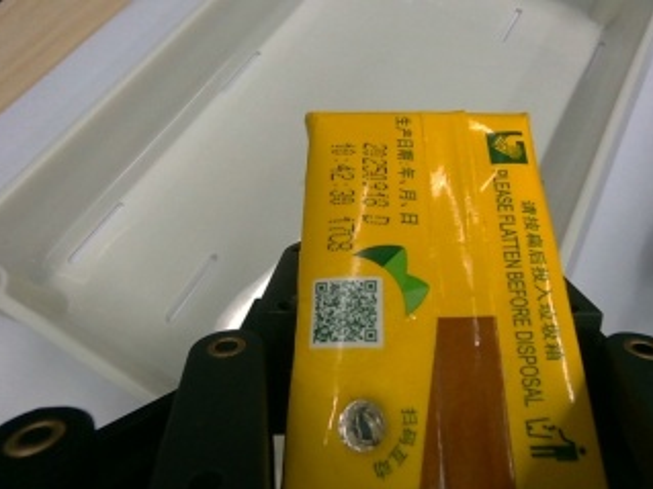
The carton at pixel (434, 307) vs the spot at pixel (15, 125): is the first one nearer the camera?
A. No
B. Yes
B. Yes
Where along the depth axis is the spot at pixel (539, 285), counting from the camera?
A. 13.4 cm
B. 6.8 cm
B. 6.8 cm
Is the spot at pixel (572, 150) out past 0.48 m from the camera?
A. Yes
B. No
B. No
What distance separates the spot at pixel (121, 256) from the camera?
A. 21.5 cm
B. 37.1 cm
A. 21.5 cm
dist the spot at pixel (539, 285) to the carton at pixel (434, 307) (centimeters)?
1.8 cm
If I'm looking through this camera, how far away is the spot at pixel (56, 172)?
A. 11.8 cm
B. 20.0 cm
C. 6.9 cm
B. 20.0 cm
